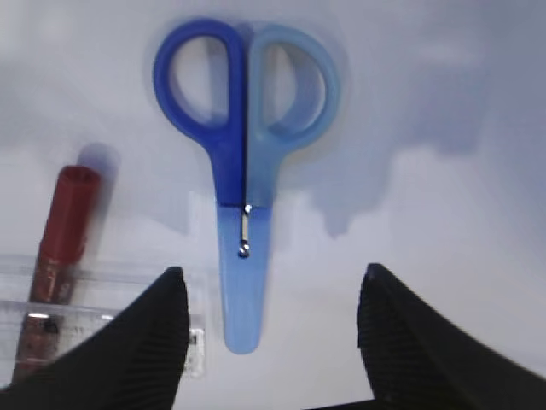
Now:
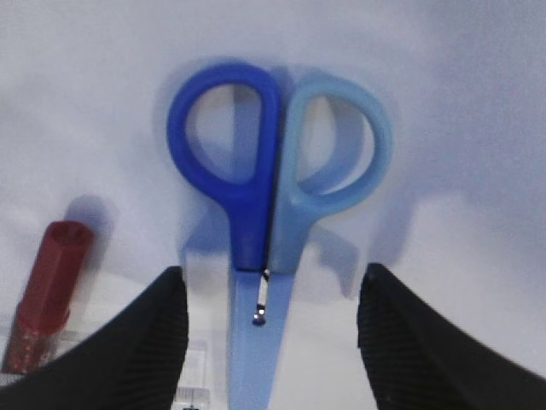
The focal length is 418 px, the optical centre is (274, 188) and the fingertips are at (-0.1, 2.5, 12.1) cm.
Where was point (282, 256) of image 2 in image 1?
[258, 192]
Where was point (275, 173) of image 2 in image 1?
[245, 116]
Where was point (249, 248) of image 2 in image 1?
[229, 184]
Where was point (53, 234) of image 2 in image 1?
[65, 178]
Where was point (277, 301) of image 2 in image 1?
[258, 233]
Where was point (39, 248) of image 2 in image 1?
[55, 191]
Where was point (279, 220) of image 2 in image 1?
[251, 159]
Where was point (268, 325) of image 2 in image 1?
[252, 257]
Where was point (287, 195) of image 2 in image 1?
[256, 135]
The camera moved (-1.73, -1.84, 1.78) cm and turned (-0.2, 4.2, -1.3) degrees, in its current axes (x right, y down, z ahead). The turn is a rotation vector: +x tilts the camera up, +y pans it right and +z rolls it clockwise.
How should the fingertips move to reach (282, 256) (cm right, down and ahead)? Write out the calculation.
Match in image 1: (258, 192)
Lens distortion: small
Without the rotation = (258, 192) rotated by (0.2, -4.2, 1.3) degrees = (227, 190)
Parallax in y = 190 − 256 = -66 px
Pixels from centre = 190 − 188 = 2 px
Depth = (focal length × move down − pixels from centre × move ahead) ÷ parallax = (418 × (-1.84) − 2 × 1.78) ÷ (-66) = (-769.12 − 3.56) ÷ (-66) = -772.68 ÷ (-66) = 11.7 cm
Right of the camera = (x − centre x) × depth ÷ focal length = (282 − 274) × 11.7 ÷ 418 = 0.2 cm
Down from the camera = (y − centre y) × depth ÷ focal length = (256 − 188) × 11.7 ÷ 418 = 1.9 cm
Offset = (right, down, depth) − fingertips = (0.2, 1.9, 11.7) − (-0.1, 2.5, 12.1) = (0.3, -0.6, -0.4) cm
Would the fingertips close on that exact spot? yes
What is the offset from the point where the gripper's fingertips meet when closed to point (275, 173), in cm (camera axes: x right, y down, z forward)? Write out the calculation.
Match in image 1: (245, 116)
Lens distortion: small
Without the rotation = (245, 116) rotated by (0.2, -4.2, 1.3) degrees = (216, 113)
Parallax in y = 113 − 173 = -60 px
Pixels from centre = 113 − 188 = -75 px
Depth = (focal length × move down − pixels from centre × move ahead) ÷ parallax = (418 × (-1.84) − (-75) × 1.78) ÷ (-60) = (-769.12 − (-133.5)) ÷ (-60) = -635.62 ÷ (-60) = 10.6 cm
Right of the camera = (x − centre x) × depth ÷ focal length = (275 − 274) × 10.6 ÷ 418 = 0.0 cm
Down from the camera = (y − centre y) × depth ÷ focal length = (173 − 188) × 10.6 ÷ 418 = -0.4 cm
Offset = (right, down, depth) − fingertips = (0.0, -0.4, 10.6) − (-0.1, 2.5, 12.1) = (0.1, -2.9, -1.5) cm
Would the fingertips close on that exact spot? no
